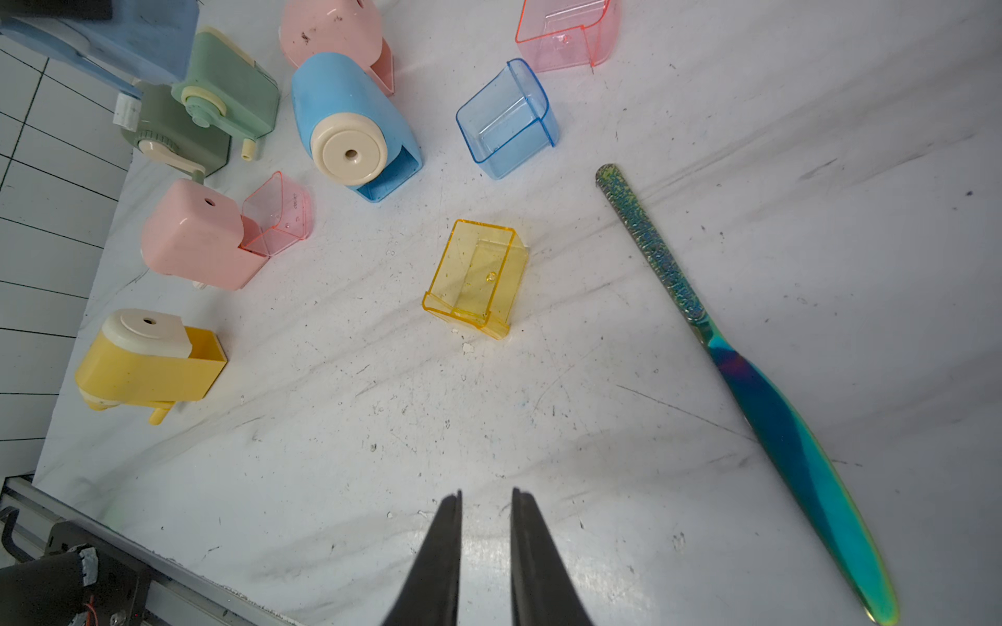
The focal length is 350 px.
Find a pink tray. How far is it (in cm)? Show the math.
Position in the image: (567, 33)
Edge pixels: (515, 36), (618, 36)
Size in the image = 618 - 515 = 103 px
Physical size ≈ 7.9 cm
Distance from the camera = focal length · physical size / size in the image = 350 · 7.9 / 103 = 26.8 cm
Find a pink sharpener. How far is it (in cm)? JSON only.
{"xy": [189, 239], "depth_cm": 29.0}
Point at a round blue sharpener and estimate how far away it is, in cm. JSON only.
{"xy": [335, 92], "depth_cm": 22.2}
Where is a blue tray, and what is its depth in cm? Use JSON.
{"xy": [507, 119], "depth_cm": 26.0}
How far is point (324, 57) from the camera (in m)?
0.233
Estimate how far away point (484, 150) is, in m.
0.263
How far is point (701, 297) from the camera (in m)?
0.186
